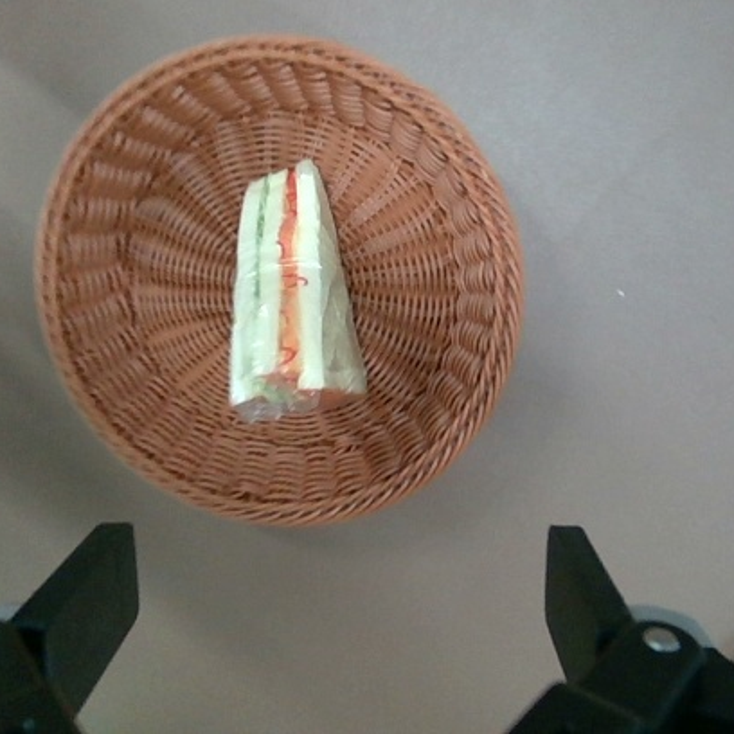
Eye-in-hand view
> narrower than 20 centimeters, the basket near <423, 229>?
no
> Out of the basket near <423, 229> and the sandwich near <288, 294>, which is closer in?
The sandwich is nearer.
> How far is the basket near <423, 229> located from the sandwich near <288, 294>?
Estimated: 0.110 meters.
